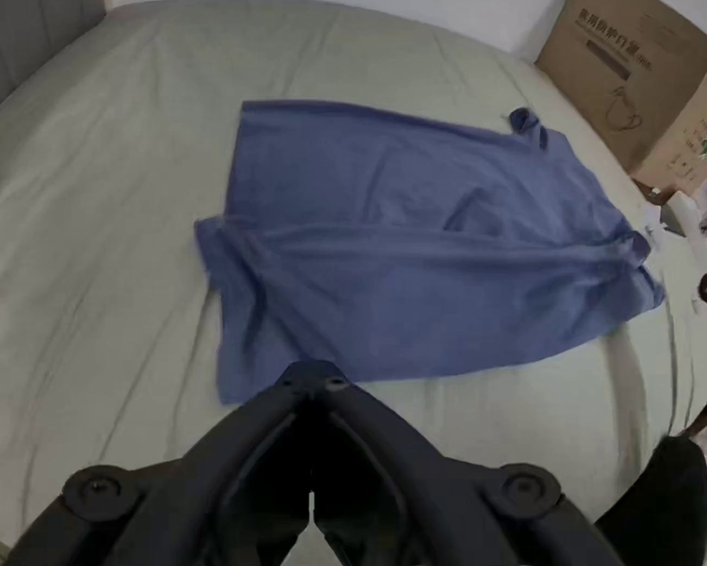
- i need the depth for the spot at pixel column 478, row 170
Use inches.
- Roughly 14.9 inches.
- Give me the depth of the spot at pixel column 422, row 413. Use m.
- It's 0.231 meters away.
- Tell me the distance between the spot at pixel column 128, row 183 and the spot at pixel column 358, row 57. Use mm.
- They're about 454 millimeters apart.
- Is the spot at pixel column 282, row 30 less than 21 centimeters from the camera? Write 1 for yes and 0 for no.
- 0
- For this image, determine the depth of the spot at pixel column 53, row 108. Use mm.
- Its depth is about 259 millimeters.
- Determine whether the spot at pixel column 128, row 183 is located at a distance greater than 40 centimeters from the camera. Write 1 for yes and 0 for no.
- 0
